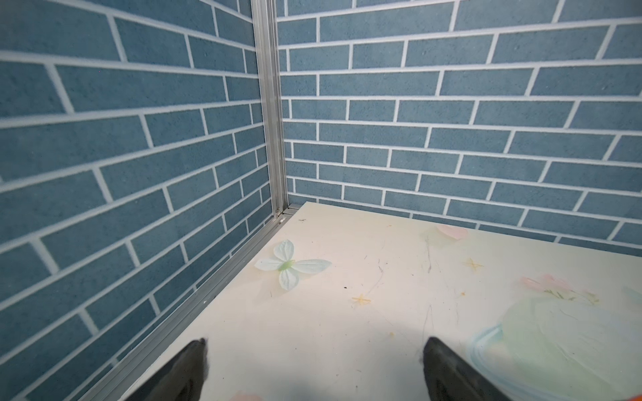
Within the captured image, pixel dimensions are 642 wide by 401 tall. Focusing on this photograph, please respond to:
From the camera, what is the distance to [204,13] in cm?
31.4

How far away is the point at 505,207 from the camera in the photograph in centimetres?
40.7

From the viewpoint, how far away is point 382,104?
0.409 m

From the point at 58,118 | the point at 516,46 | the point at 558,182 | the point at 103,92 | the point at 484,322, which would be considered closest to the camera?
the point at 58,118

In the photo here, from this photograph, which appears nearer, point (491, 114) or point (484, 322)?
point (484, 322)

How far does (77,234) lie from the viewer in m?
0.223

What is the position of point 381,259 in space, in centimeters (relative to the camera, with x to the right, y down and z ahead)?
(10.6, 6.8, 35.4)

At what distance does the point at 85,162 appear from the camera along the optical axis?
218 millimetres

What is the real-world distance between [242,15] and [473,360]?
1.812ft

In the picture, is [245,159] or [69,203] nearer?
[69,203]

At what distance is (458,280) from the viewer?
315mm

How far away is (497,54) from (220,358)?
52.3 cm

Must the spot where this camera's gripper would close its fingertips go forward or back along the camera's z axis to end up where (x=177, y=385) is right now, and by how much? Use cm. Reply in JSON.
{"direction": "back", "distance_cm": 2.1}

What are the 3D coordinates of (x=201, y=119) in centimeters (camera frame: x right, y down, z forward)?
(-16.9, -13.2, 33.7)

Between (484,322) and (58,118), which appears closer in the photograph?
(58,118)

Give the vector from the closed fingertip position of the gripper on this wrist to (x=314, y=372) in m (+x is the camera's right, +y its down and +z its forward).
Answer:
(0.001, 0.092, 0.120)

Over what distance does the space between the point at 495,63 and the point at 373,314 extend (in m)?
0.389

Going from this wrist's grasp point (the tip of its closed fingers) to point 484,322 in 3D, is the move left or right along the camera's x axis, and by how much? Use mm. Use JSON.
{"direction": "right", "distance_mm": 197}

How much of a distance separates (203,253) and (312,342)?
24.4 cm

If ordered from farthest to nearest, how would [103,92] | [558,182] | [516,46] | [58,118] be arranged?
[558,182] → [516,46] → [103,92] → [58,118]

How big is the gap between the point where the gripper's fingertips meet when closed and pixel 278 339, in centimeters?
17.2

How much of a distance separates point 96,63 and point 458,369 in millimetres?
341

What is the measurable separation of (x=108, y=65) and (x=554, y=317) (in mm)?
550

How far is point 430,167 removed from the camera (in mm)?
418

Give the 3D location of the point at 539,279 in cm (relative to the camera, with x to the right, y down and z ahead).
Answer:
(31.9, 8.7, 31.7)

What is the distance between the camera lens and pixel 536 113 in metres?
0.345

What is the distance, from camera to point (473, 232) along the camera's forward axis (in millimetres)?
424
